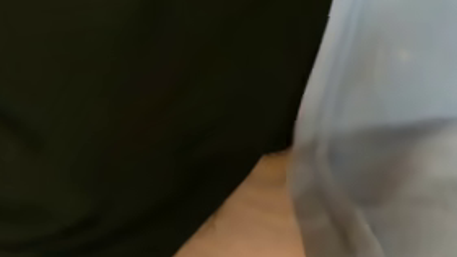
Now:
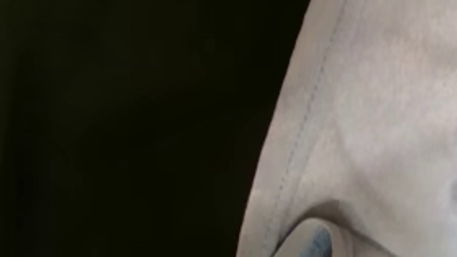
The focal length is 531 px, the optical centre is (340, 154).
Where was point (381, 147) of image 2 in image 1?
out of view
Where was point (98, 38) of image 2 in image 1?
out of view
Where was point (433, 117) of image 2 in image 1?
out of view
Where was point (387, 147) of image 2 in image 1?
out of view
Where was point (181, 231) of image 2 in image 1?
out of view
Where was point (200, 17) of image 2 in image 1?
out of view
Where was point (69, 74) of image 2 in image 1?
out of view
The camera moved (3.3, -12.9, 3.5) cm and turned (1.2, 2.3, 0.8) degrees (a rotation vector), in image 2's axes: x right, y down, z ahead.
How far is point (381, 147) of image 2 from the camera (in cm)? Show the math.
Same point in image 1: out of view, so can't triangulate
Estimated depth: about 18.0 cm
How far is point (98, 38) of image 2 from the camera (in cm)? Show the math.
Same point in image 1: out of view, so can't triangulate
Estimated depth: about 17.3 cm
